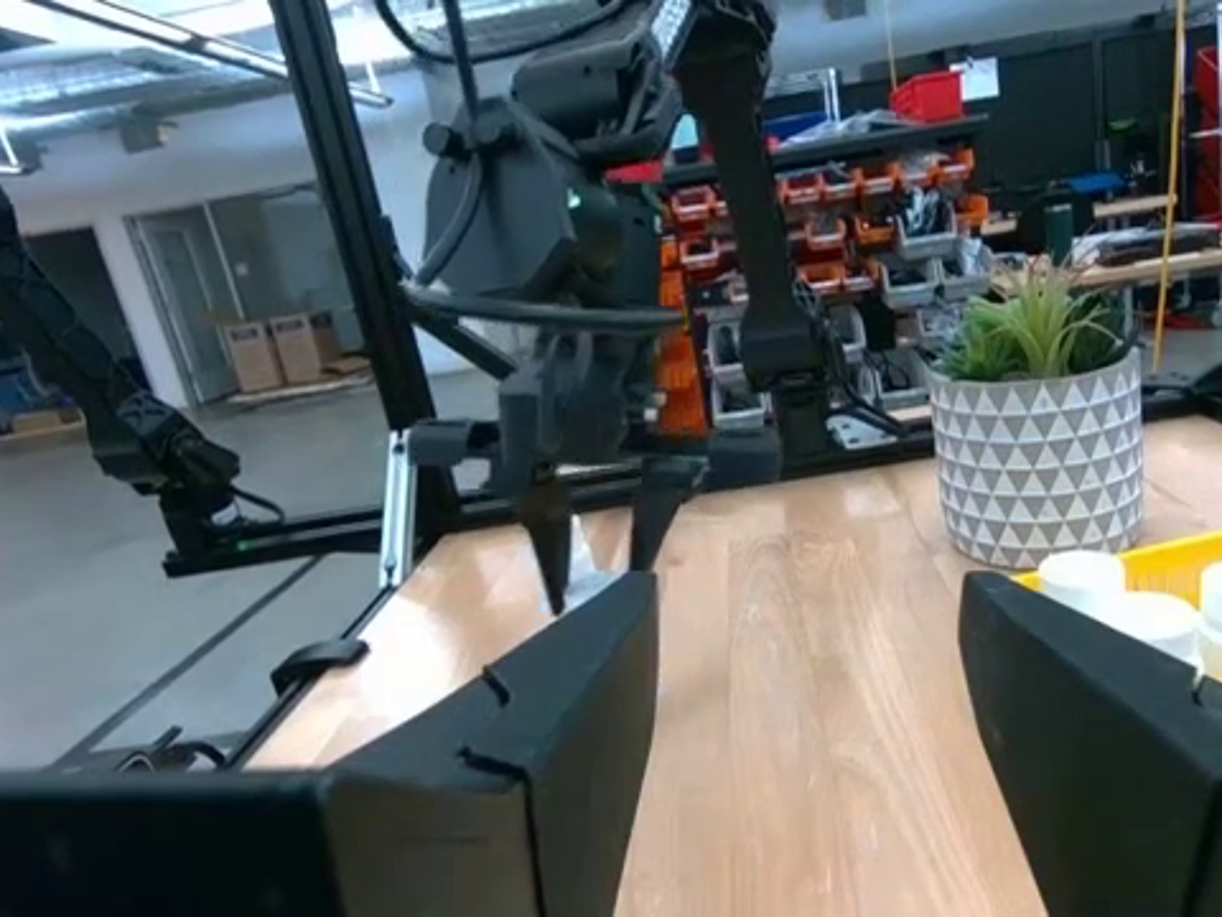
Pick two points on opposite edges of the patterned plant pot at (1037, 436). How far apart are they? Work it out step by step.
True span ≈ 12.6 cm
Edges: (940, 475), (1142, 451)
Span in pixels = √((1142 − 940)² + (475 − 451)²) = 203 px
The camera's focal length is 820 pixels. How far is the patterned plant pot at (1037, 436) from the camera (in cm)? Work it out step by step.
Depth = focal length × true span ÷ span in pixels = 820 × 12.6 ÷ 203 = 50.9 cm
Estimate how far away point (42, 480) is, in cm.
518.8
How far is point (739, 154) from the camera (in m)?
0.643
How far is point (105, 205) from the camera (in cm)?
472.0
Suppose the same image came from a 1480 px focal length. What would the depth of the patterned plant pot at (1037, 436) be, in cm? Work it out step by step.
Depth = focal length × true span ÷ span in pixels = 1480 × 12.6 ÷ 203 = 91.9 cm
